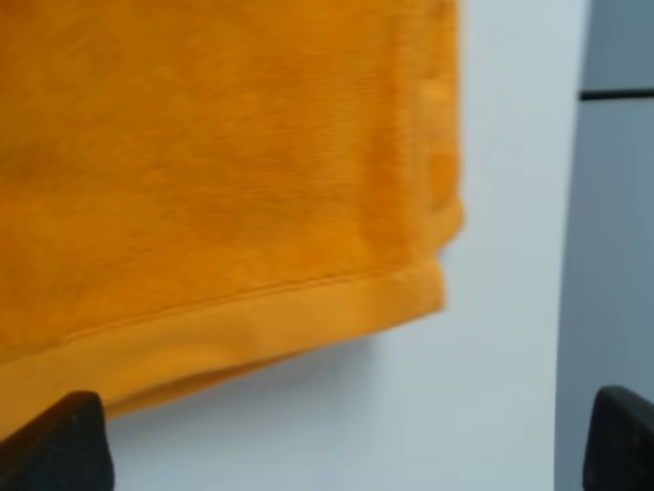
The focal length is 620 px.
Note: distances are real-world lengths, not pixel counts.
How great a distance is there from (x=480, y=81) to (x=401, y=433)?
0.138 metres

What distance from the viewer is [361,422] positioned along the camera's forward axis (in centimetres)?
23.4

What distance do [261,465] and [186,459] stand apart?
29mm

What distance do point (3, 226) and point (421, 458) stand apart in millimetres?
185

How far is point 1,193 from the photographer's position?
0.144 m

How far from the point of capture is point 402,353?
0.780ft

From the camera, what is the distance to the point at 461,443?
26.8 cm

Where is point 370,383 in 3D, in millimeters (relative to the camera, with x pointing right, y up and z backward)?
(15, -50, -232)

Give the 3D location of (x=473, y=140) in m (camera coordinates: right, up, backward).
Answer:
(0.053, 0.039, -0.228)

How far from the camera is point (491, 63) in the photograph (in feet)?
0.736

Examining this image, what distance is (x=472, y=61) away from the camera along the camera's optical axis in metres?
0.221

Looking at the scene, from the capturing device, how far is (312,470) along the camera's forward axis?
8.89 inches

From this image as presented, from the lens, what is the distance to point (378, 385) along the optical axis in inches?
9.24

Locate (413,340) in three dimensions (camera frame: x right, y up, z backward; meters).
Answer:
(0.032, -0.035, -0.239)

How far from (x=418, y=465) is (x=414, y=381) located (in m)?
0.040

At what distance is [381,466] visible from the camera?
0.246 meters
